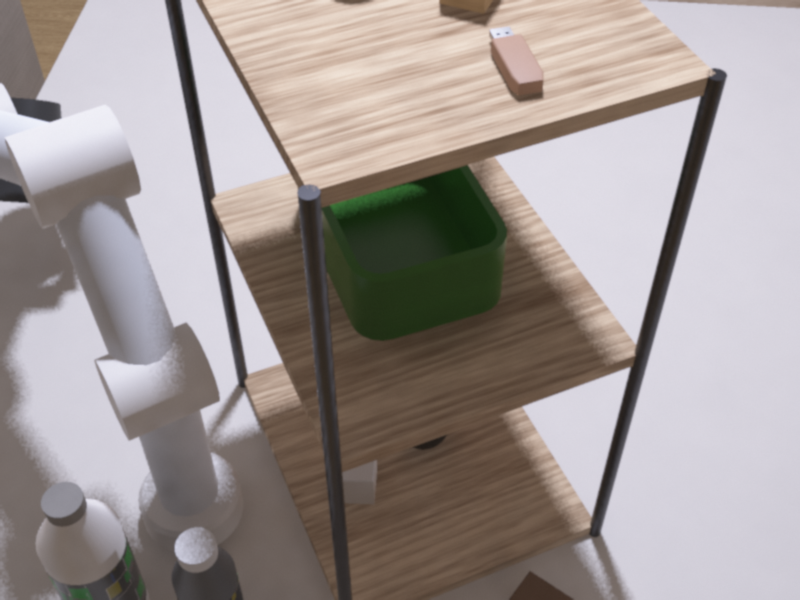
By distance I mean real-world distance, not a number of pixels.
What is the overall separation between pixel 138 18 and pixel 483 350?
0.945 meters

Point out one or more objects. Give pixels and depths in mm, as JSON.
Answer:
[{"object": "bin", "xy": [412, 239], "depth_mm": 830}, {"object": "bottle", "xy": [204, 568], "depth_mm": 778}]

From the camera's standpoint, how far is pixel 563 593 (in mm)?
880

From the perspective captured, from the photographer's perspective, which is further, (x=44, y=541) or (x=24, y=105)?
(x=24, y=105)

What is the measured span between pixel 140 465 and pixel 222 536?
0.120 meters

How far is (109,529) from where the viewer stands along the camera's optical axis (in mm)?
801

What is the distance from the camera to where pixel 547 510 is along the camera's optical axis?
94.7 centimetres

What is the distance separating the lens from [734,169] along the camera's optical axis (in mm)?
1270

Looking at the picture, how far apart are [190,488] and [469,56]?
47.1 centimetres

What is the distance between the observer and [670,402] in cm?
104.1

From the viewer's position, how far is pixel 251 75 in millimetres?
577

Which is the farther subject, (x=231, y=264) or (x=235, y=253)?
(x=231, y=264)

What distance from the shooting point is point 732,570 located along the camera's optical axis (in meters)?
0.921

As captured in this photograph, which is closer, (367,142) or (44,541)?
(367,142)

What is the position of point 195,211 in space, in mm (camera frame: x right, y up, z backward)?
(-236, 102, -1224)

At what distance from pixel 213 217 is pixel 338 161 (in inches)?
14.61

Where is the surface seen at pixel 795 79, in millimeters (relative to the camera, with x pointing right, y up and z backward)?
(518, 289, -1388)

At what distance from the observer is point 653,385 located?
1055 millimetres
